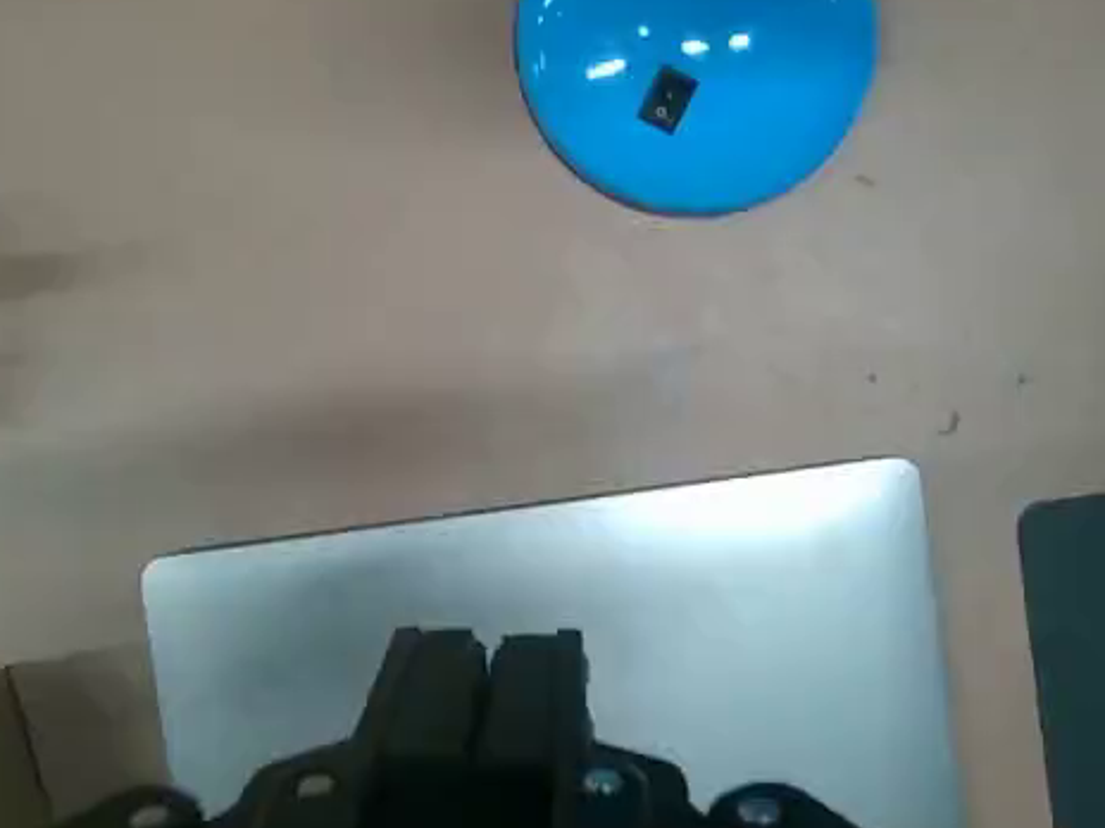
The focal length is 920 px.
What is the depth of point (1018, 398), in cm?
36.8
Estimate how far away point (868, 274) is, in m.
0.366
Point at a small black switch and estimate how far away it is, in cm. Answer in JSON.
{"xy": [668, 98], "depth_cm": 32.8}
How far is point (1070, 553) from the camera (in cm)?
36.9
